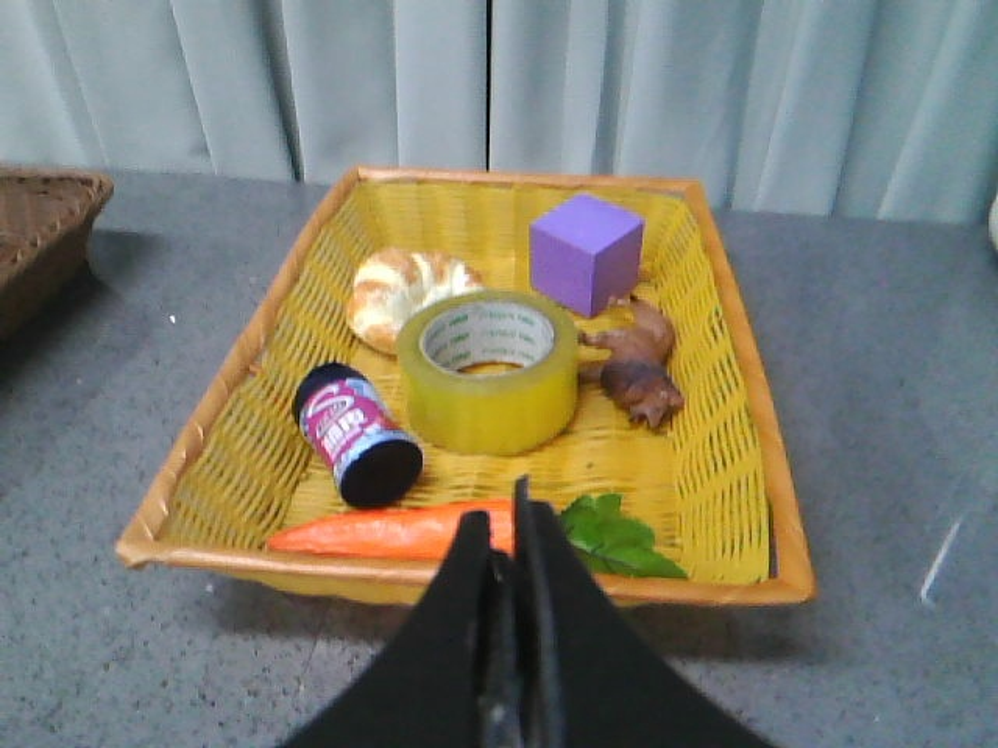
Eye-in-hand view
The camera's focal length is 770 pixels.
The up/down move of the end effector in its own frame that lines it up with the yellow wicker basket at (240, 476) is 0.125 metres down.
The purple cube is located 0.432 metres from the end effector's fingertips.
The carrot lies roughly 0.263 metres from the fingertips.
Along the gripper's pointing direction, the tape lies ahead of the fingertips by 0.292 metres.
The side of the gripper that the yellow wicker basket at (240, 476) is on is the left.
